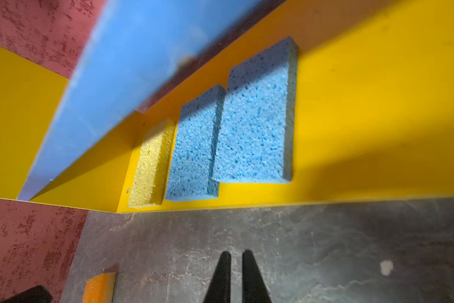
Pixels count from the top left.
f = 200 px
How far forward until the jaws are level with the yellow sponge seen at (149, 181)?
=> 0.164 m.
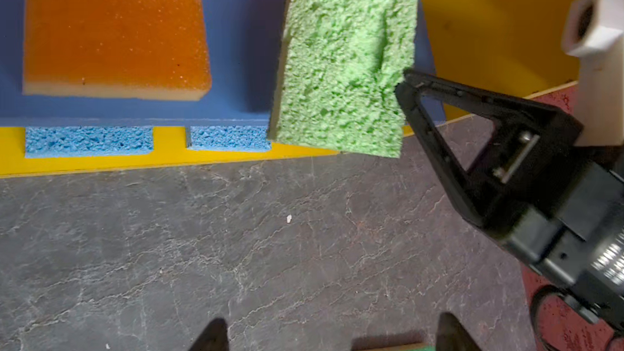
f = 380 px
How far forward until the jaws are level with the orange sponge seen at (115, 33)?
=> 0.096 m.
